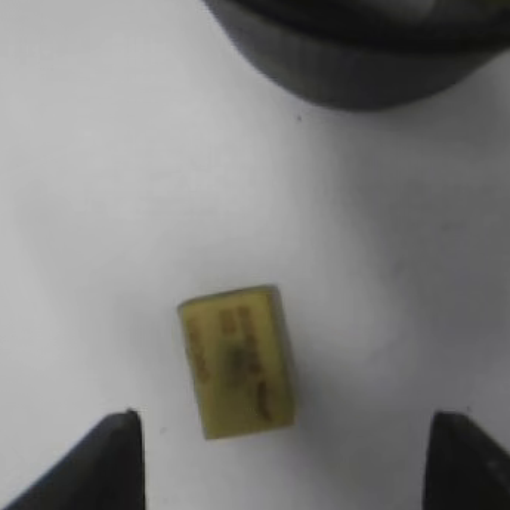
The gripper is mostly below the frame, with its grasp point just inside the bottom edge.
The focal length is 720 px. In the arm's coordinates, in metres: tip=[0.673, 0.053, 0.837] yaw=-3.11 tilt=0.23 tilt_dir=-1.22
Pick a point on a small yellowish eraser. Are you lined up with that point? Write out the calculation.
Small yellowish eraser: pixel (234, 330)
Spot straight below the gripper: (294, 391)
Error right in the picture ~ -0.015 m
Error up in the picture ~ 0.014 m
Picture right, in the arm's axes = (cos(yaw), sin(yaw)) = (cos(-3.11), sin(-3.11)) = (-1.000, -0.032)
Picture up, in the arm's axes = (-sin(yaw), cos(yaw)) = (0.032, -1.000)
Move = error right * picture right + error up * picture up = -0.015 * (-1.000, -0.032) + 0.014 * (0.032, -1.000) = (0.015, -0.014) m
Target = tip + move = (0.673, 0.053) + (0.015, -0.014) = (0.688, 0.039) m
Distance to move = sqrt(0.015**2 + (-0.014)**2) = 0.021 m
Lined up (within 0.02 m)? 0.021 >= 0.02, so no
